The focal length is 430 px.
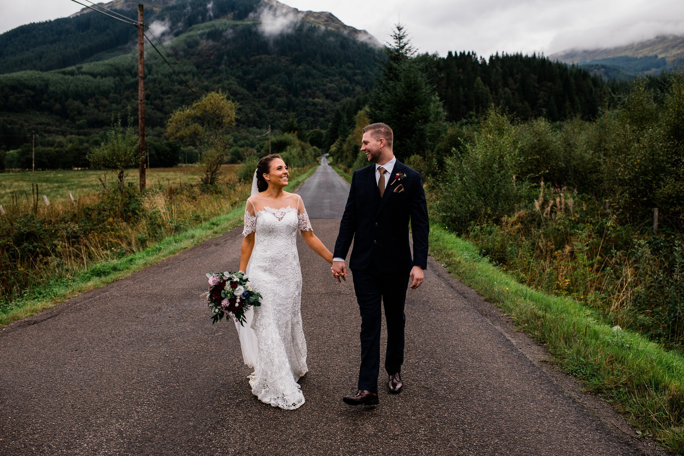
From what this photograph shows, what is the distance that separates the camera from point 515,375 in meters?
3.92

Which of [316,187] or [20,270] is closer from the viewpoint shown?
[20,270]

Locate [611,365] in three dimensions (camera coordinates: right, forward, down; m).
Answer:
(2.47, 3.91, 1.26)

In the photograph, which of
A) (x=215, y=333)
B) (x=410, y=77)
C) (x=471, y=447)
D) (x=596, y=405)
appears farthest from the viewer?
(x=410, y=77)

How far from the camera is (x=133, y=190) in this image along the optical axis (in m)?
15.0

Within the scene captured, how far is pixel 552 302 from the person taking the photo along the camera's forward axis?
20.4 feet

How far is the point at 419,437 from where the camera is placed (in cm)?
297

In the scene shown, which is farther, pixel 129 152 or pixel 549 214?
pixel 129 152

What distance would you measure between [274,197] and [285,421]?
6.23 feet

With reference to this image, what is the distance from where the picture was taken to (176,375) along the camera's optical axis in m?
4.00

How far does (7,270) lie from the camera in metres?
9.20

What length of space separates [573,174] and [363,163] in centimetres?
1756

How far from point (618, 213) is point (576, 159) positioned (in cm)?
913

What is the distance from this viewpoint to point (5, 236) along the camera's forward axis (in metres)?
10.3

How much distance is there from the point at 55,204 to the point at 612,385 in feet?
54.3

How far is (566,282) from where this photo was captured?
8.16 meters

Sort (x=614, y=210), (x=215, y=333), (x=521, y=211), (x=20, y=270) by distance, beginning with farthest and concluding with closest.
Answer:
(x=614, y=210), (x=521, y=211), (x=20, y=270), (x=215, y=333)

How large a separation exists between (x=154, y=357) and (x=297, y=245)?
6969mm

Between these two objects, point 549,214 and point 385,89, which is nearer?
point 549,214

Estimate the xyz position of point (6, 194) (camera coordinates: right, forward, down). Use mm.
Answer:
(-23541, 30000, -2384)

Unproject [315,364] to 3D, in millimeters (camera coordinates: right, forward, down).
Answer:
(-261, 4223, 1350)

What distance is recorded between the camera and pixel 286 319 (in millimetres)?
3715

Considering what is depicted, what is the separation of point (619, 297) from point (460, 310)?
4.16m
